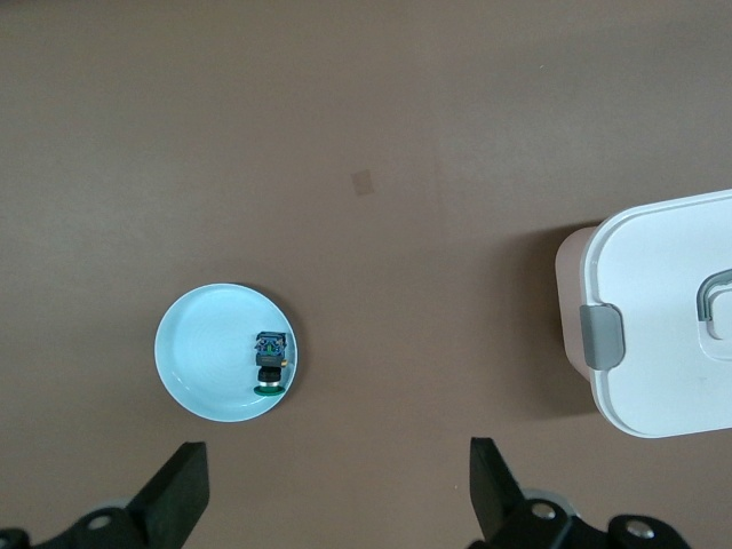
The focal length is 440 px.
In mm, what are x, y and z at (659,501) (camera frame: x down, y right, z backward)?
(310, 403, -612)

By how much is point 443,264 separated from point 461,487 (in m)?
0.311

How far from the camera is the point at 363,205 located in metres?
0.565

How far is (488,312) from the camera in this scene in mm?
581

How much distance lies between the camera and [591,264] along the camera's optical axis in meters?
0.426

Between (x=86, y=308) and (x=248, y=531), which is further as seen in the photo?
(x=248, y=531)

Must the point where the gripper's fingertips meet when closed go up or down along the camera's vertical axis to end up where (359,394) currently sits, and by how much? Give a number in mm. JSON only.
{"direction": "down", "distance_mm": 91}

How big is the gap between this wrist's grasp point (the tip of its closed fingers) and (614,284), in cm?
35.7

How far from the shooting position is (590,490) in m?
0.610

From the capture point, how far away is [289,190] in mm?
563

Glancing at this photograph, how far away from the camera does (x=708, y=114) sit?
0.551 meters

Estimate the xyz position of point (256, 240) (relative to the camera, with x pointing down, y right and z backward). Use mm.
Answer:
(-50, -145, -570)

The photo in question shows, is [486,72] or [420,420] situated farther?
[420,420]

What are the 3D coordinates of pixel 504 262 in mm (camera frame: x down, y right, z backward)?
(-22, 175, -573)

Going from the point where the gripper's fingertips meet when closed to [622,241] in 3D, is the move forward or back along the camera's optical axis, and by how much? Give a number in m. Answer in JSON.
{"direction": "forward", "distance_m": 0.251}

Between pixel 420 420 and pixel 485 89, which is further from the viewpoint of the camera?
pixel 420 420

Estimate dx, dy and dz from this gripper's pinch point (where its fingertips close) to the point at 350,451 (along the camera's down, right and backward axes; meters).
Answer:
(0.172, -0.016, -0.439)

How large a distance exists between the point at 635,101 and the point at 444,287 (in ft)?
1.091

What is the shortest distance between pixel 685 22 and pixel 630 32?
2.60 inches

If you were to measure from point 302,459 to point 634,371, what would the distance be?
42.2 centimetres

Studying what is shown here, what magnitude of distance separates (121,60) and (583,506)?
2.779 ft

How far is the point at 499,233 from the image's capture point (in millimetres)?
569

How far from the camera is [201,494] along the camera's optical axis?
145mm

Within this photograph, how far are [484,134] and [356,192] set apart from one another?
0.579ft

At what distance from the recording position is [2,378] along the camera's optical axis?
59.1cm
